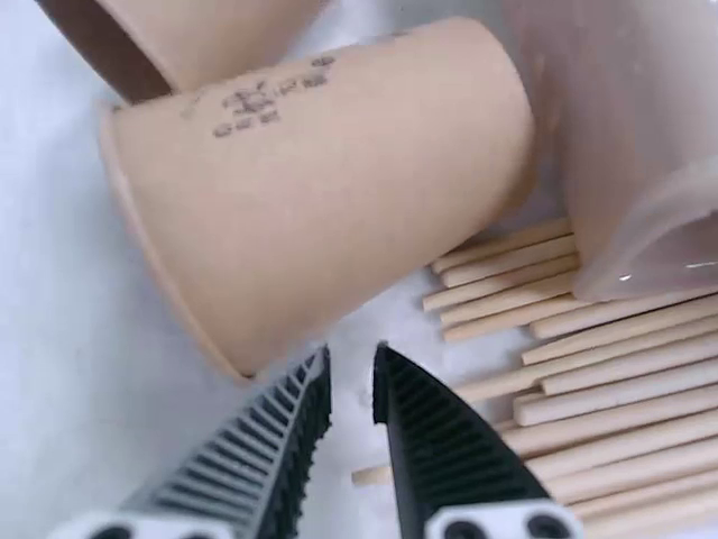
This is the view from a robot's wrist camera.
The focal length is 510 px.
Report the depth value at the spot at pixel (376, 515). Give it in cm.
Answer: 17.4
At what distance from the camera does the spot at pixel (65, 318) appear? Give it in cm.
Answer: 20.3
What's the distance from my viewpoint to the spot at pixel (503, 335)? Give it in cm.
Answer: 18.0
